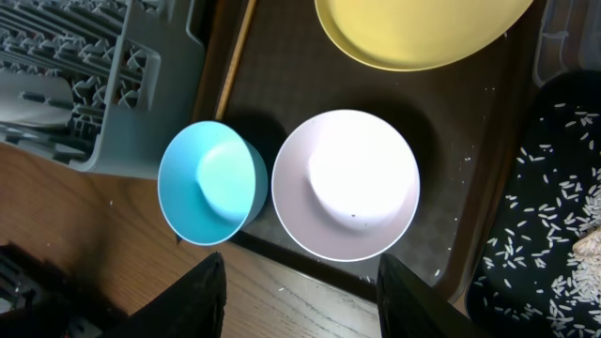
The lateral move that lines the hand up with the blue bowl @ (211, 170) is 99 millimetres left.
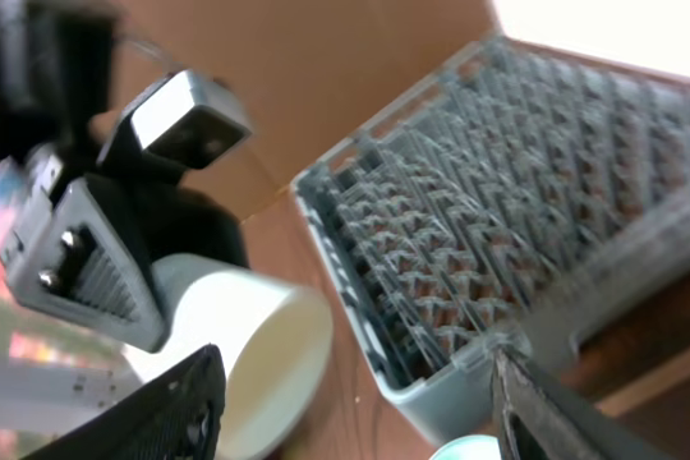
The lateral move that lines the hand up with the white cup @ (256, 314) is 33 millimetres left.
